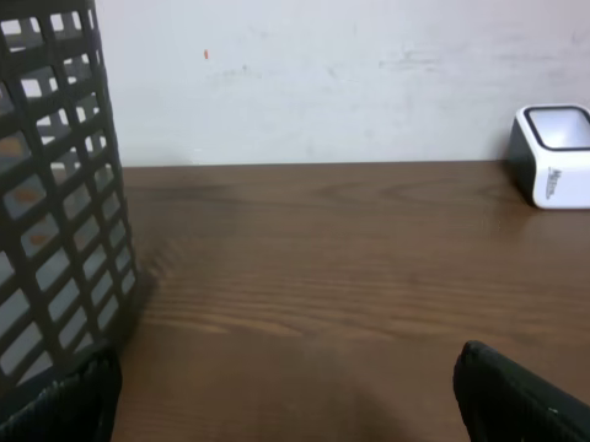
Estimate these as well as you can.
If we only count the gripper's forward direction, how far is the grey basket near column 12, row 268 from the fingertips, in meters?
Approximately 0.088m.
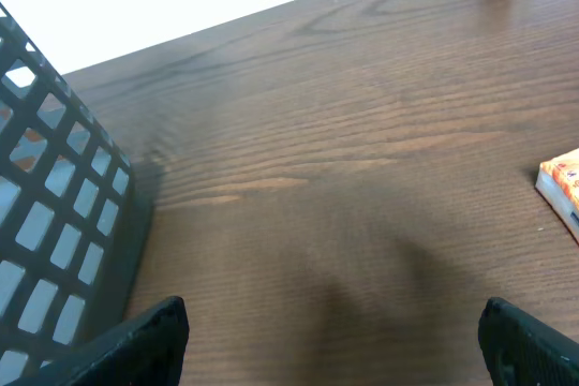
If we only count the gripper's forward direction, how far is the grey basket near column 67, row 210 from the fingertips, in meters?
Approximately 0.113m.
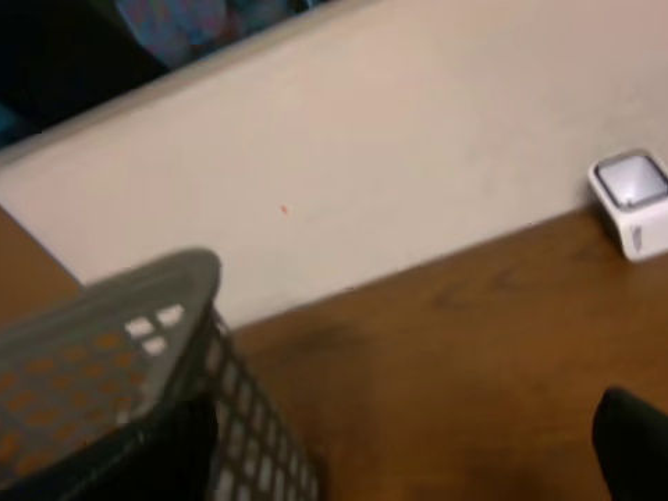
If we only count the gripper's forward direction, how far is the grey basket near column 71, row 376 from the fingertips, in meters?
Approximately 0.239m.
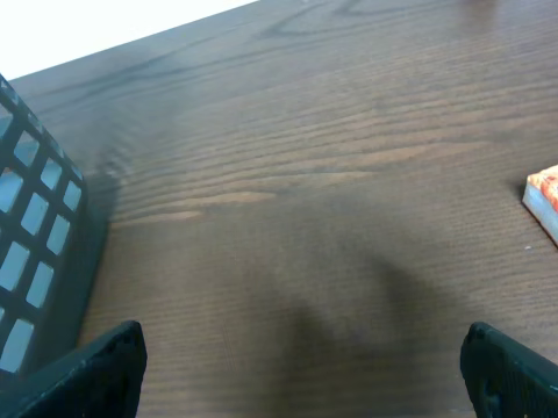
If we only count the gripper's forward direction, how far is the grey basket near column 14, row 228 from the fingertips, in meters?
Approximately 0.113m.
